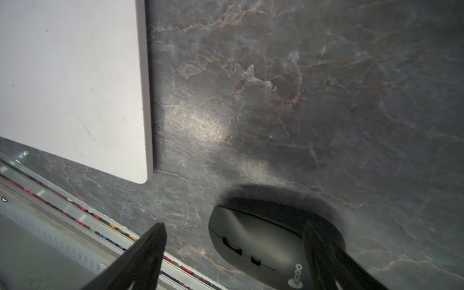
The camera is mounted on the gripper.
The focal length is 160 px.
Would you say the mouse is less than 42 mm from the gripper's fingertips? (Y/N)
Y
